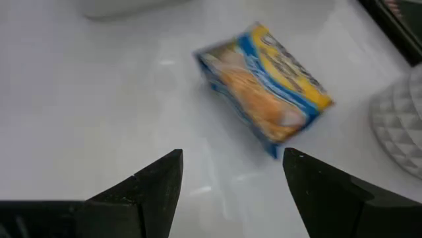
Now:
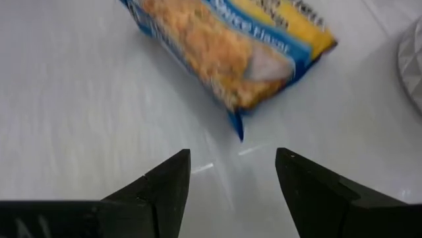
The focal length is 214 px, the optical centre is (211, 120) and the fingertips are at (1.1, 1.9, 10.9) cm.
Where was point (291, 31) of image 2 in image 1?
[306, 96]
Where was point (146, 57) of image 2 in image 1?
[209, 103]
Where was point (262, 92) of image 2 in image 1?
[289, 133]
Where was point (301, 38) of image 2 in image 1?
[312, 100]
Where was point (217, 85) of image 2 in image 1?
[264, 127]
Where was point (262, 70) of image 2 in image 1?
[288, 119]
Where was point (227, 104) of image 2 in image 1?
[269, 139]
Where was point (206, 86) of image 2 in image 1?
[256, 127]
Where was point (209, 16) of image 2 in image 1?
[257, 84]
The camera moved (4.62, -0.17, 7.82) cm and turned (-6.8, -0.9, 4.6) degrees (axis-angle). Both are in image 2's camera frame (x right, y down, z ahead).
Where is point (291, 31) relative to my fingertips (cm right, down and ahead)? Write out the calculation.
Match in image 1: (306, 96)
Lens distortion: small
With the camera's turn undone = (306, 96) rotated by (6.8, 0.9, -4.6) degrees = (309, 62)
Disparity in y = 62 − 31 = 31 px
Pixels from centre = 62 − 120 = -58 px
Depth = (focal length × move down − pixels from centre × move ahead) / disparity = (214 × (-0.17) − (-58) × 7.82) / 31 = (-36.38 − (-453.56)) / 31 = 417.18 / 31 = 13.5 cm
Right of the camera = (x − centre x) × depth / focal length = (291 − 211) × 13.5 / 214 = 5.0 cm
Down from the camera = (y − centre y) × depth / focal length = (31 − 120) × 13.5 / 214 = -5.6 cm
Offset = (right, down, depth) − fingertips = (5.0, -5.6, 13.5) − (1.1, 1.9, 10.9) = (3.9, -7.5, 2.6) cm
Between the fingers? no
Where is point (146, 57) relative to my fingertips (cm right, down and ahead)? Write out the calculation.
Match in image 1: (209, 103)
Lens distortion: small
With the camera's turn undone = (209, 103) rotated by (6.8, 0.9, -4.6) degrees = (210, 77)
Disparity in x = 210 − 146 = 64 px
Pixels from centre = 210 − 211 = -1 px
Depth = (focal length × move right − pixels from centre × move ahead) / disparity = (214 × 4.62 − (-1) × 7.82) / 64 = (988.68 − (-7.82)) / 64 = 996.5 / 64 = 15.6 cm
Right of the camera = (x − centre x) × depth / focal length = (146 − 211) × 15.6 / 214 = -4.7 cm
Down from the camera = (y − centre y) × depth / focal length = (57 − 120) × 15.6 / 214 = -4.6 cm
Offset = (right, down, depth) − fingertips = (-4.7, -4.6, 15.6) − (1.1, 1.9, 10.9) = (-5.8, -6.5, 4.7) cm
Between the fingers? no
